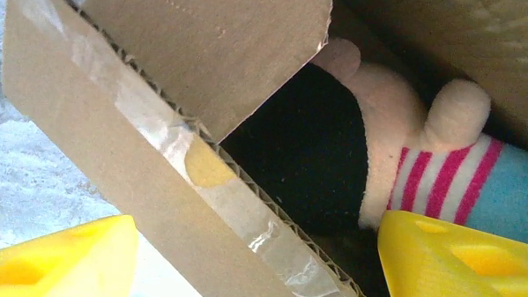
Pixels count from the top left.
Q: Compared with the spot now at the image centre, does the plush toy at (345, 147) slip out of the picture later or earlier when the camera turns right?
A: Later.
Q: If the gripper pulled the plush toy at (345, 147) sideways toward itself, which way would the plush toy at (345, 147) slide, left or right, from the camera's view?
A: Left.
